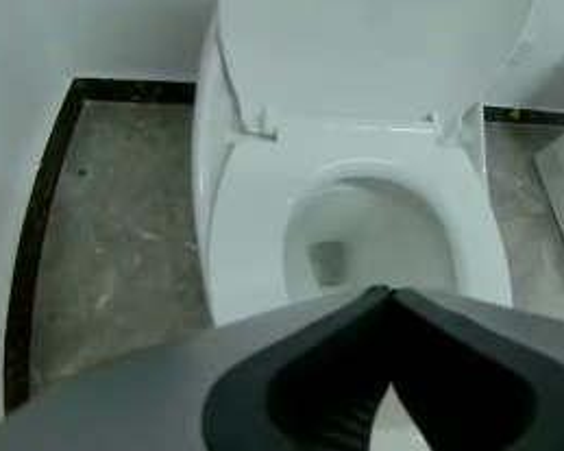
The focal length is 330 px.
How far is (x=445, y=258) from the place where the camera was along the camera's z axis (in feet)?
1.428

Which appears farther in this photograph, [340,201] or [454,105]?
[340,201]

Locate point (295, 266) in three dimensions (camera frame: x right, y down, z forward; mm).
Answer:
(21, 69, 574)

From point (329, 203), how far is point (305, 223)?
0.057 metres

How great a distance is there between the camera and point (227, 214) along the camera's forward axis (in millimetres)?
381

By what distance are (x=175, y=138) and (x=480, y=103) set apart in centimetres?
75.7

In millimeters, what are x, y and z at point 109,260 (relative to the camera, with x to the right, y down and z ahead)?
(-392, 90, 783)

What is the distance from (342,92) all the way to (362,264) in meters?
0.340

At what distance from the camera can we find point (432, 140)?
1.386 ft

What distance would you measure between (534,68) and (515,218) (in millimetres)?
508

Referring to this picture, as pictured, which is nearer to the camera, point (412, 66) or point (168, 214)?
point (412, 66)

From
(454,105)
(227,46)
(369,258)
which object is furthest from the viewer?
(369,258)

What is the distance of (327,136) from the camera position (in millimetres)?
411

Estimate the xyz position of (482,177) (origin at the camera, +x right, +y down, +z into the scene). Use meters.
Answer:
(0.292, -0.060, 0.423)

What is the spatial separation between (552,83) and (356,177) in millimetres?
988

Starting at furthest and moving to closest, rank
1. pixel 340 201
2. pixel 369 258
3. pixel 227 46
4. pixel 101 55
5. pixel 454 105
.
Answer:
pixel 101 55, pixel 369 258, pixel 340 201, pixel 454 105, pixel 227 46

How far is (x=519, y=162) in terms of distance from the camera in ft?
3.148

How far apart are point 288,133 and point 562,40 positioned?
0.928 m

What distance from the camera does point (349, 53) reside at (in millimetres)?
341

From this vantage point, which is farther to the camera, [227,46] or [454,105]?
[454,105]

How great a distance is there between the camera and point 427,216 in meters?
0.448

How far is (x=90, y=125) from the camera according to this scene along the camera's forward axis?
889 millimetres

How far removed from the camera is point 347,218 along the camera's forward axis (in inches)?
22.80
